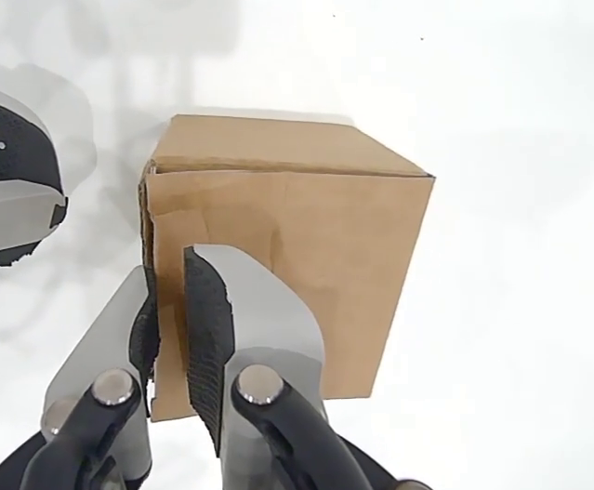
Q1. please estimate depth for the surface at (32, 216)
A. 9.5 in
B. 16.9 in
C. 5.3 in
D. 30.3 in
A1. C. 5.3 in

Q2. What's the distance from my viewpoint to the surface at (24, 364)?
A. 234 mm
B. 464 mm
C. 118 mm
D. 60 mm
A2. A. 234 mm

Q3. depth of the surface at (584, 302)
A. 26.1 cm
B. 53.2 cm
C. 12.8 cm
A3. A. 26.1 cm

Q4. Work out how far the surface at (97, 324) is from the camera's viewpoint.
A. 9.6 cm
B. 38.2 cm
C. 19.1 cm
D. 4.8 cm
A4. A. 9.6 cm

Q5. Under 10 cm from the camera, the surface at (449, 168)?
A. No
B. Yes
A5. A. No

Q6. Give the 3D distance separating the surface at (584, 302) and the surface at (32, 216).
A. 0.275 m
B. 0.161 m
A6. A. 0.275 m

